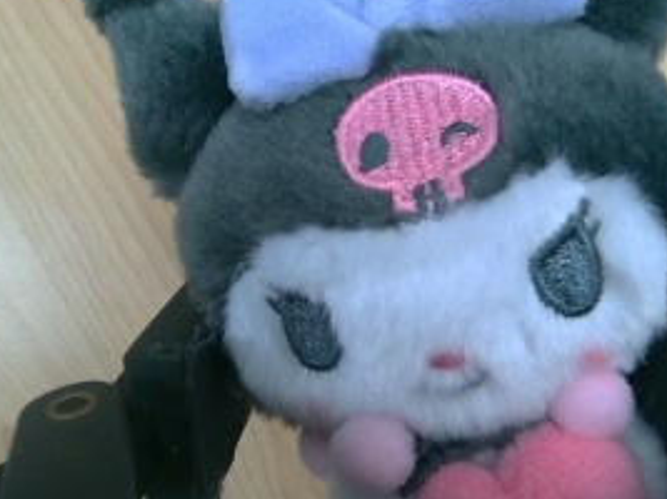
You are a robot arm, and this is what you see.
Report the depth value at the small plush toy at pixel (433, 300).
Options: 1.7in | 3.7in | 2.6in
2.6in
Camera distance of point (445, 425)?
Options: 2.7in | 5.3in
2.7in
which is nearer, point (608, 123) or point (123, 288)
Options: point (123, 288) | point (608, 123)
point (608, 123)
